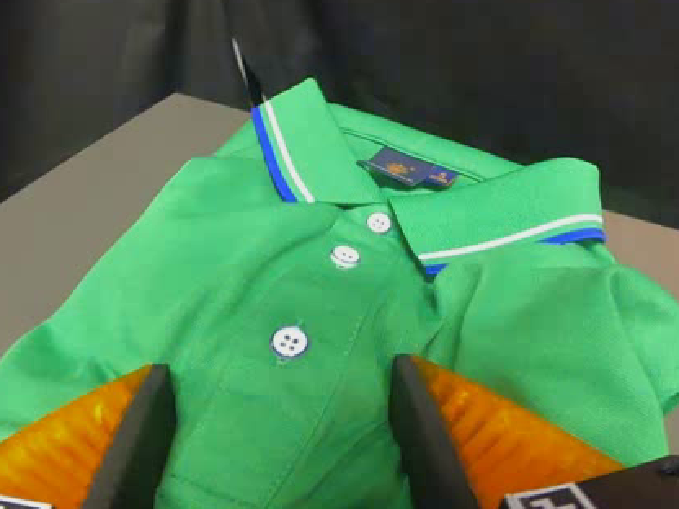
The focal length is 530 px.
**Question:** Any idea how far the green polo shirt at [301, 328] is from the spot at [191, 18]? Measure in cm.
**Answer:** Approximately 84.2cm.

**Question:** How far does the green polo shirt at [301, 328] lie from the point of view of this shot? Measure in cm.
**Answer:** Approximately 16.2cm.

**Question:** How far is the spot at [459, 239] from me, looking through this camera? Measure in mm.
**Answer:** Approximately 192mm.

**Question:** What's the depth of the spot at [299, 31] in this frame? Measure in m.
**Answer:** Approximately 0.861m.

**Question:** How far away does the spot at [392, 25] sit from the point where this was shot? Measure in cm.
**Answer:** Approximately 76.7cm.

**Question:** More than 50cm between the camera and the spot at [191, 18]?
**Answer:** Yep.

